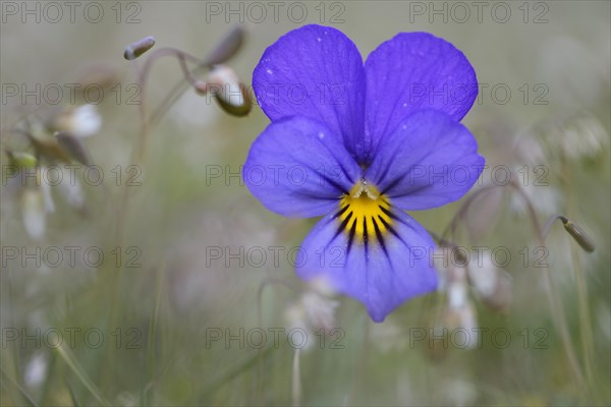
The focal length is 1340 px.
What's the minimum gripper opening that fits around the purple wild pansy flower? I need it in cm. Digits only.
2
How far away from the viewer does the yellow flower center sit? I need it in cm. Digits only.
12
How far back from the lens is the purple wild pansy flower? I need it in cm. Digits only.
12
